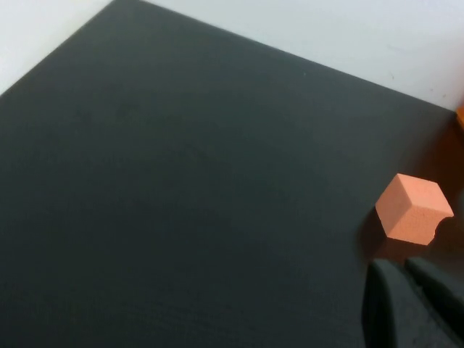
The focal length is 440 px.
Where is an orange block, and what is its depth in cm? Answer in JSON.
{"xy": [412, 209], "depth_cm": 32.3}
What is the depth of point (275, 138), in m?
0.402
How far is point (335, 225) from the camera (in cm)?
33.3
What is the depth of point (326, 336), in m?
0.254
